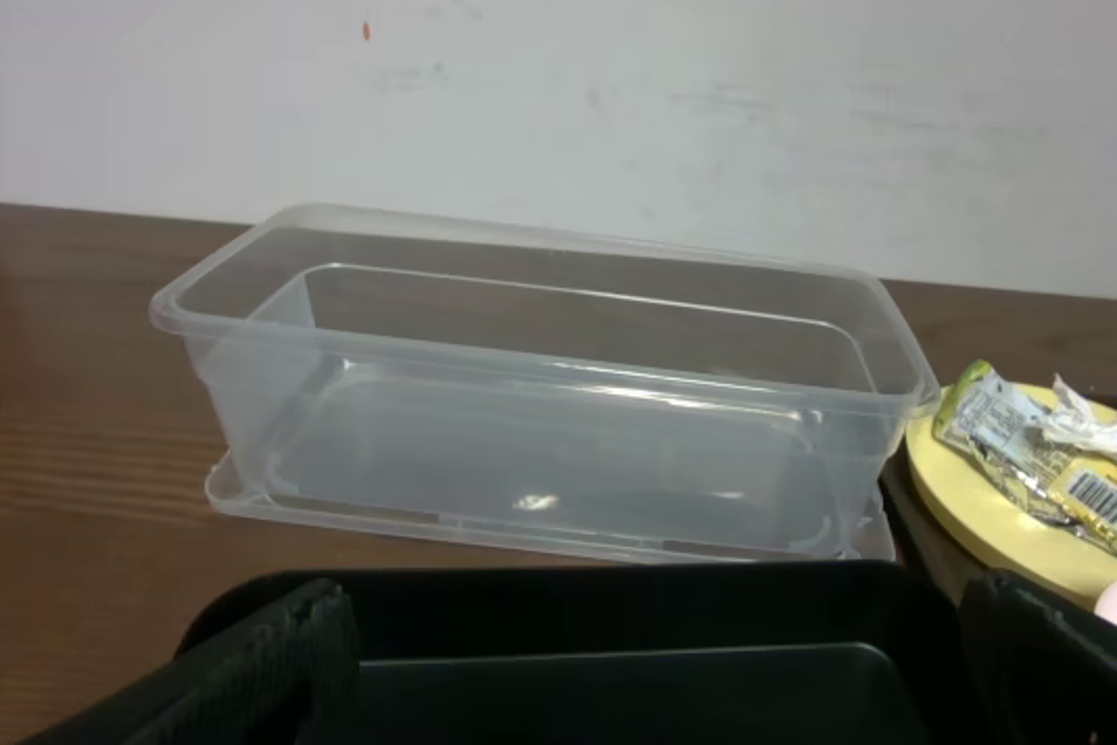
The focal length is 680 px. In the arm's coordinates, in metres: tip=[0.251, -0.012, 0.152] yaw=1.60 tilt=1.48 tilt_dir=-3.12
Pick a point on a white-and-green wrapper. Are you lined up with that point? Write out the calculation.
White-and-green wrapper: at (1078, 472)
Going straight down, the gripper lands: below the image
Offset right in the image ≈ 0.235 m
Offset up in the image ≈ 0.205 m
Image right, in the arm's axes = (cos(yaw), sin(yaw)) = (cos(1.60), sin(1.60)) = (-0.029, 1.000)
Image up, in the arm's axes = (-sin(yaw), cos(yaw)) = (-1.000, -0.029)
Move = offset right × image right + offset up × image up = 0.235 × (-0.029, 1.000) + 0.205 × (-1.000, -0.029) = (-0.212, 0.229) m
Target = tip + move = (0.251, -0.012) + (-0.212, 0.229) = (0.039, 0.217) m
Length of the move = √((-0.212)² + 0.229²) = 0.312 m
Lined up (within 0.02 m)? 0.312 ≥ 0.02, so no
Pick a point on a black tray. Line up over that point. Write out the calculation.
Black tray: at (606, 618)
Going straight down, the gripper lands: below the image
Offset right in the image ≈ 0.000 m
Offset up in the image ≈ 0.111 m
Image right, in the arm's axes = (cos(yaw), sin(yaw)) = (cos(1.60), sin(1.60)) = (-0.029, 1.000)
Image up, in the arm's axes = (-sin(yaw), cos(yaw)) = (-1.000, -0.029)
Move = offset right × image right + offset up × image up = 0.000 × (-0.029, 1.000) + 0.111 × (-1.000, -0.029) = (-0.111, -0.003) m
Target = tip + move = (0.251, -0.012) + (-0.111, -0.003) = (0.140, -0.015) m
Length of the move = √((-0.111)² + (-0.003)²) = 0.111 m
Lined up to begin with (within 0.02 m)? 0.111 ≥ 0.02, so no
